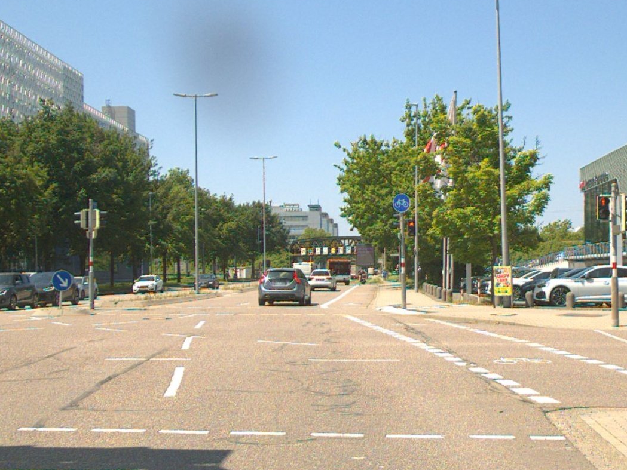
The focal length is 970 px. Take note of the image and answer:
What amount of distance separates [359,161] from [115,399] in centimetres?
5583

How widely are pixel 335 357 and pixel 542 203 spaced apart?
61.4ft

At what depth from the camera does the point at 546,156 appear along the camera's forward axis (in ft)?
107

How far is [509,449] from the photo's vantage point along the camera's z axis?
7.68 meters

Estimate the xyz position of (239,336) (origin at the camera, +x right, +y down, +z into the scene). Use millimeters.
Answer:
(-1493, 1997, 19997)

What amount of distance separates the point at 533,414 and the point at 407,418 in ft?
4.15

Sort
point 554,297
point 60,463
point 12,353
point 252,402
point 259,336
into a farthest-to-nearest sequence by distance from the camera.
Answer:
point 554,297 > point 259,336 > point 12,353 > point 252,402 > point 60,463

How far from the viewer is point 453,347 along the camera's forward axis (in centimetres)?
1665

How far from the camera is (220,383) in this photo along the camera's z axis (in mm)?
12011

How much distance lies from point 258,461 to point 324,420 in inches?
75.4

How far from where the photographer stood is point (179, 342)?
1854 cm

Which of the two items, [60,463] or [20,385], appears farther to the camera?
[20,385]

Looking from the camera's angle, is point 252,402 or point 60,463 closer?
point 60,463

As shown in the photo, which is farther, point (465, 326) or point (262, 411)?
point (465, 326)

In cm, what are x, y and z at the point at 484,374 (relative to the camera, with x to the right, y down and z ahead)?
(226, 177, 1264)

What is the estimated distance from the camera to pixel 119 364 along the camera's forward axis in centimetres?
1434

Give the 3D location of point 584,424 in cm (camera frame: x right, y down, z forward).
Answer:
(254, 170, 886)

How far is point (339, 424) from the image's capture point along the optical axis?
8.95 m

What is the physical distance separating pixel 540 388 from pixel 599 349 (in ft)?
17.3

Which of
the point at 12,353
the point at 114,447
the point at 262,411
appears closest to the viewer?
the point at 114,447

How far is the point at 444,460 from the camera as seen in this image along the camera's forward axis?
741 cm

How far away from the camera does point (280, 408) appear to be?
392 inches

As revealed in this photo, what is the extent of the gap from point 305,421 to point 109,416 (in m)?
1.88
